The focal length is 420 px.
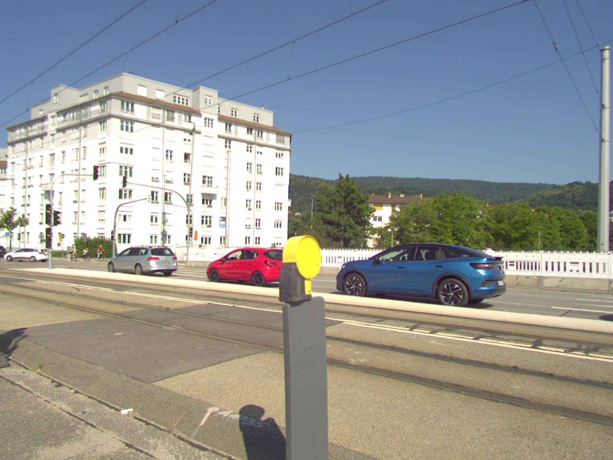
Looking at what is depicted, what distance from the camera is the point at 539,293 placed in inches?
603

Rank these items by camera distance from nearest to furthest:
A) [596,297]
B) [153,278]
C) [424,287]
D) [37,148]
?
[424,287], [596,297], [153,278], [37,148]

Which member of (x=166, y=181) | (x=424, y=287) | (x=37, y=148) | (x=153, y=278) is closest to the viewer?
(x=424, y=287)

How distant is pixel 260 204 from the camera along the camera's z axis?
6584 centimetres

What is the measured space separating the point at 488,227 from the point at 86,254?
59537 millimetres

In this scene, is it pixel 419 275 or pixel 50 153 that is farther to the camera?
pixel 50 153

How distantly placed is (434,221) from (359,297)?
169 ft

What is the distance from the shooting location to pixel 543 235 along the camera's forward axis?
228 feet

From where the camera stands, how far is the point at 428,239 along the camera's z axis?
56.8m

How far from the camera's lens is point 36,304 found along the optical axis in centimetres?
885

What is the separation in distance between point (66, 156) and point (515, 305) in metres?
60.6

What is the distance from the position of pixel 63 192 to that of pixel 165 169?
50.3 ft

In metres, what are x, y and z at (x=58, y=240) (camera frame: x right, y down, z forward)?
(-31.00, 1.26, 50.09)

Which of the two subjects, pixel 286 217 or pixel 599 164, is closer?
pixel 599 164

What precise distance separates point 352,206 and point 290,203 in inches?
1154

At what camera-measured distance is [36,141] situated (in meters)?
60.9

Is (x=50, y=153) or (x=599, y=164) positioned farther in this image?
(x=50, y=153)

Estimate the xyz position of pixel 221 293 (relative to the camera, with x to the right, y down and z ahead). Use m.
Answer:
(-2.45, 1.76, 11.77)

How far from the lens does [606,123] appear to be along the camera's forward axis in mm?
18291

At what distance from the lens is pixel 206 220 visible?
2343 inches

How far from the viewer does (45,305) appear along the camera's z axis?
8899 mm

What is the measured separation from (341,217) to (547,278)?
33.3 metres

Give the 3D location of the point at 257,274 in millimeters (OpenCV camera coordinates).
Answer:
(-1807, 1574, 15061)
